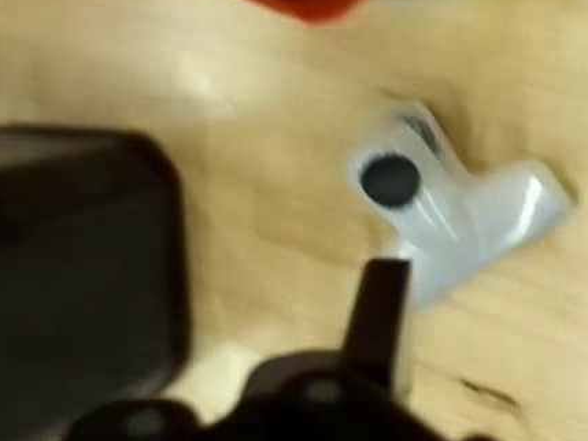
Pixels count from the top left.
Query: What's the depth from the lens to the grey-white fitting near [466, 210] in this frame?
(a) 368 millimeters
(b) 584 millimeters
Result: (a) 368 millimeters
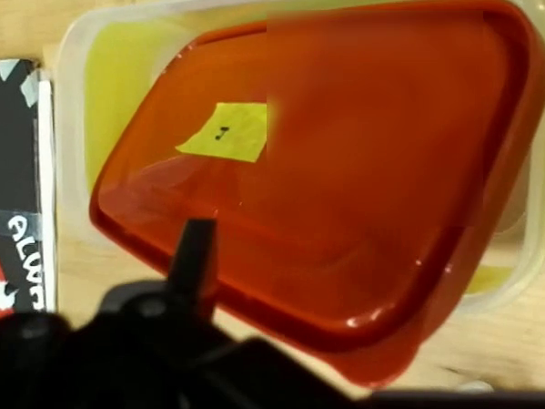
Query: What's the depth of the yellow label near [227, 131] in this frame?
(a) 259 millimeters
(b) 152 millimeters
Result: (a) 259 millimeters
